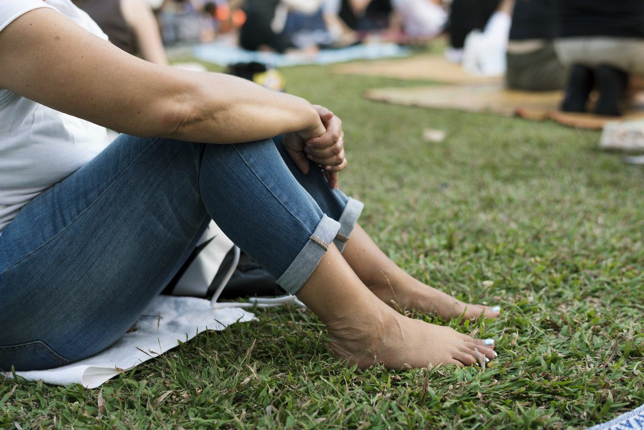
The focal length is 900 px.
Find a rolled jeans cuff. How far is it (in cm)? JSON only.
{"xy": [309, 255], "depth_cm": 125.6}
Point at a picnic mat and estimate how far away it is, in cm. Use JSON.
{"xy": [144, 340], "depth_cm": 143.7}
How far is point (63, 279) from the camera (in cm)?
126.7
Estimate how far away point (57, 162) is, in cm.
131.0
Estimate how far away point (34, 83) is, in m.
1.160
